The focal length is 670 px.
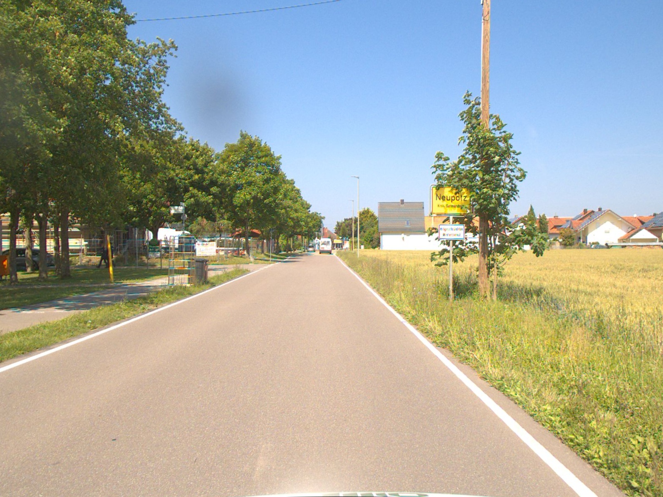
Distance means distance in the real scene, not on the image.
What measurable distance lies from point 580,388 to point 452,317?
17.4ft

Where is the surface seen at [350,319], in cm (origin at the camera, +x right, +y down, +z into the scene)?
(40, 143, 1414)

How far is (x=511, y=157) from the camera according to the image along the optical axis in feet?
48.4

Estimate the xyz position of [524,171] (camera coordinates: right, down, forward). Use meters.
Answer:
(4.15, -1.58, 14.33)

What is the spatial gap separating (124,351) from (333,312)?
21.8 ft

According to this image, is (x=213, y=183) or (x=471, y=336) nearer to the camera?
(x=471, y=336)

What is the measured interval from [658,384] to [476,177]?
877 cm

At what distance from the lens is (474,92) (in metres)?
15.9

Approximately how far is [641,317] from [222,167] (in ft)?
157

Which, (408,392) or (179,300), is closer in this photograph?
(408,392)

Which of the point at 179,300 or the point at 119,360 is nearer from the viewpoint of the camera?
the point at 119,360

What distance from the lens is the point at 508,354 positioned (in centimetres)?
876

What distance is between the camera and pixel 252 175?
5676 centimetres

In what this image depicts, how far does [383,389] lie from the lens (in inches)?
285

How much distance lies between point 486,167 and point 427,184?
1.34 metres

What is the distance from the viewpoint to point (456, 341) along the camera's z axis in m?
10.1

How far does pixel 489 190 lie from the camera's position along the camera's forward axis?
1421 cm

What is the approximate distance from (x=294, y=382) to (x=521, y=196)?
9.09 metres

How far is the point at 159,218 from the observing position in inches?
2140

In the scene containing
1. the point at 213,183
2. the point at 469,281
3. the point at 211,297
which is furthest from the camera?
the point at 213,183

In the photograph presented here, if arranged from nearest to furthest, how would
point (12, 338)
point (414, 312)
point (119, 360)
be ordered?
point (119, 360)
point (12, 338)
point (414, 312)

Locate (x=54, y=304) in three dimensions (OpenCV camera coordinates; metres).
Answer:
(-7.20, 1.38, 17.49)

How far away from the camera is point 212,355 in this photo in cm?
941
